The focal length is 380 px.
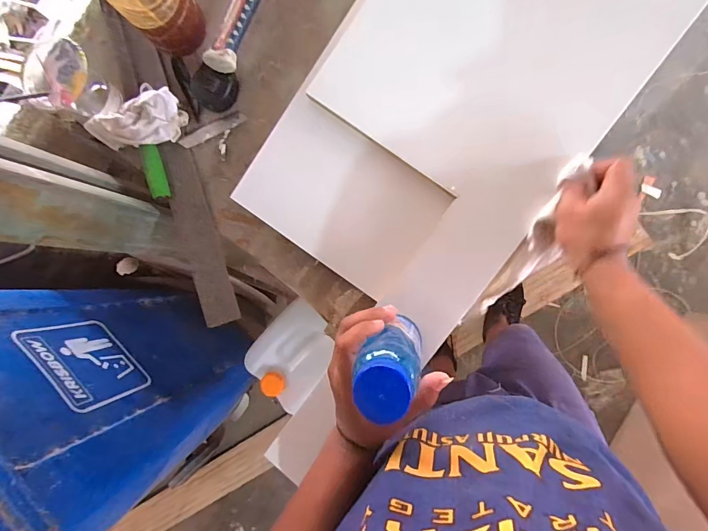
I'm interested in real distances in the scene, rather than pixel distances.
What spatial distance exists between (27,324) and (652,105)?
178.7 centimetres

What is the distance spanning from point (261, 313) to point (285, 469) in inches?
33.10

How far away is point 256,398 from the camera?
1.411 m

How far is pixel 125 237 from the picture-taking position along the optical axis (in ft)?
1.737

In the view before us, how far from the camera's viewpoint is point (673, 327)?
31.4 centimetres

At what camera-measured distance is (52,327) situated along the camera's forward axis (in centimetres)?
74.7

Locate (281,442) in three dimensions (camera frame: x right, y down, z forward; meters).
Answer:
(-0.094, 0.229, 0.481)

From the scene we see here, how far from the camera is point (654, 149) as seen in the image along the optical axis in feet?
3.939

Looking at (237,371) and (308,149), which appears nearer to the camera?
(308,149)

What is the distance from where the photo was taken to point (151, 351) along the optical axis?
35.64 inches

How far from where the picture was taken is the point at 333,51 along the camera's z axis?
0.489 m

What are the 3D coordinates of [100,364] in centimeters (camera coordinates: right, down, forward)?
(-51.8, 20.1, 75.3)

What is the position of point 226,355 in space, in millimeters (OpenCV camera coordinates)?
(-386, 271, 1119)

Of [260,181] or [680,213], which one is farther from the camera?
[680,213]

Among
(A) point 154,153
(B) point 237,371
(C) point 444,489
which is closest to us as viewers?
(C) point 444,489

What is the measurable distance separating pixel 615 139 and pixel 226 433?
169.2 centimetres

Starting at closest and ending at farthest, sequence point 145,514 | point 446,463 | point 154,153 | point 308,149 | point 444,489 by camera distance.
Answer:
point 444,489, point 446,463, point 308,149, point 154,153, point 145,514

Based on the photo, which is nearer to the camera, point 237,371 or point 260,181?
point 260,181

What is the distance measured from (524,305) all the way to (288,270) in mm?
933

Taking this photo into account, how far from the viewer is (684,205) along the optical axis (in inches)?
46.51

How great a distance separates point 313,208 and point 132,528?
1.522 meters

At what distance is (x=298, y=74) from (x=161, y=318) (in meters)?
0.781

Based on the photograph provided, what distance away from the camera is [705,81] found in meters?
1.180
